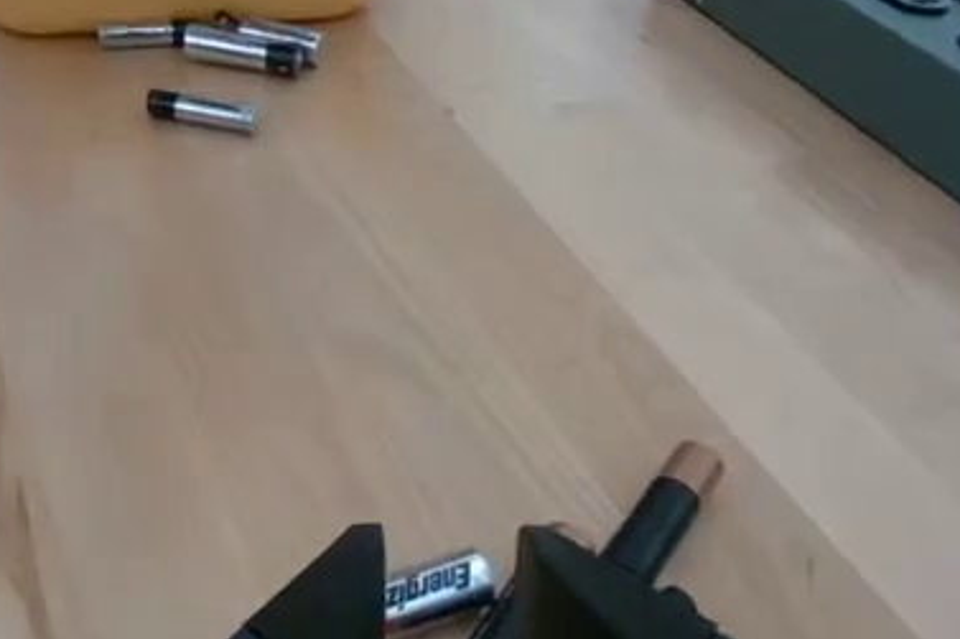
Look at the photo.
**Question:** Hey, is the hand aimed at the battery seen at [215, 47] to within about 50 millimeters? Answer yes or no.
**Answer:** No.

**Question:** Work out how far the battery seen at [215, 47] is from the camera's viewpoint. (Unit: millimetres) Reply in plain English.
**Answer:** The range from the camera to the battery seen at [215, 47] is 346 millimeters.

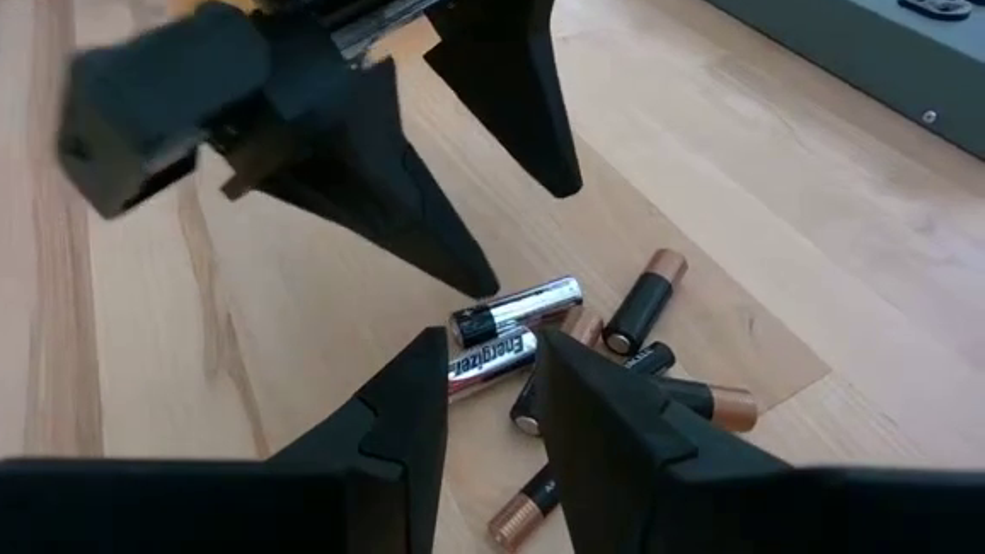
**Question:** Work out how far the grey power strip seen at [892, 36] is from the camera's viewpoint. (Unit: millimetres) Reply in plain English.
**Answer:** The range from the camera to the grey power strip seen at [892, 36] is 293 millimeters.

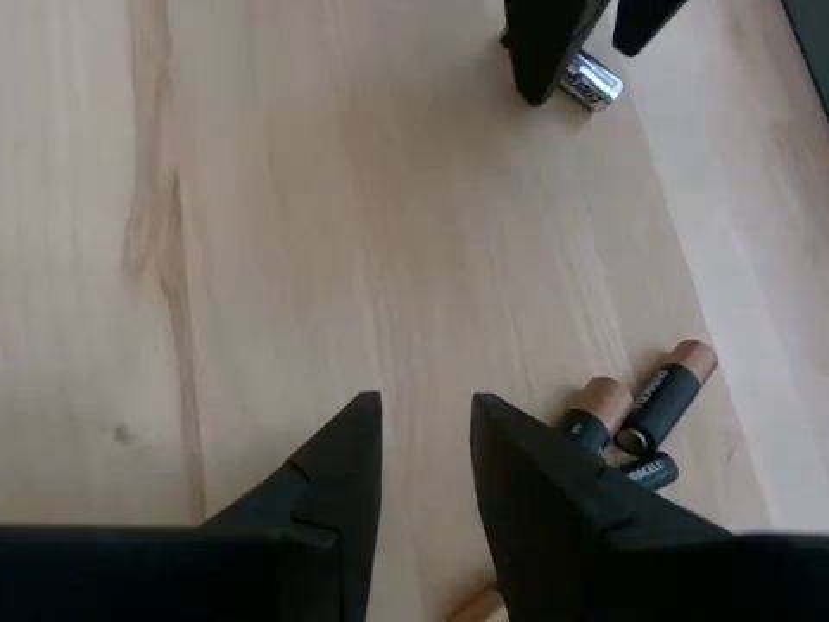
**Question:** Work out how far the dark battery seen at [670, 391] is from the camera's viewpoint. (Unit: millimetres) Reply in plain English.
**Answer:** The range from the camera to the dark battery seen at [670, 391] is 171 millimeters.

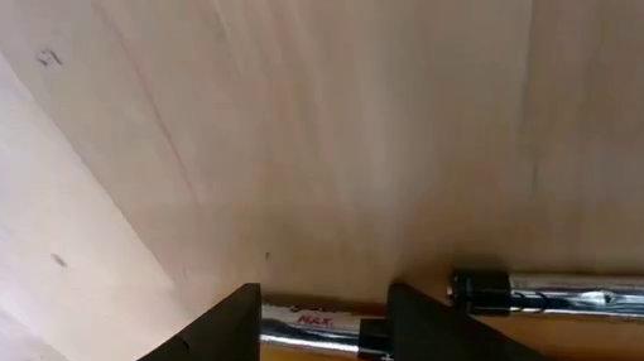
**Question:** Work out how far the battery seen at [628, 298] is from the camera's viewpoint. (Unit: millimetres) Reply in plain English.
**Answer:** The range from the camera to the battery seen at [628, 298] is 88 millimeters.

